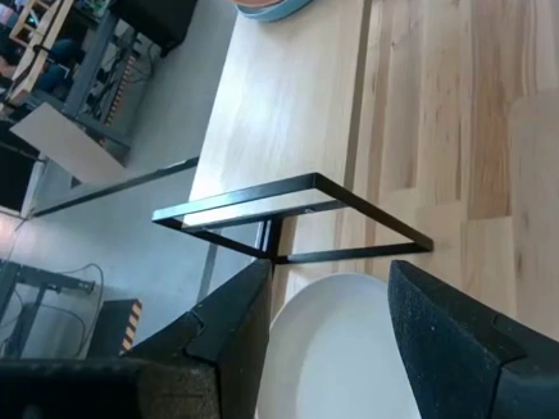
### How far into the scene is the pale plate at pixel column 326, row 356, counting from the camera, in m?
0.420

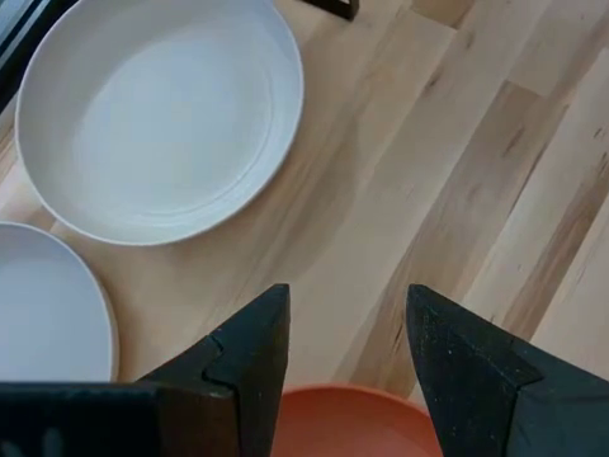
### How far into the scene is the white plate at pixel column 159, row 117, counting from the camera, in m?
0.300

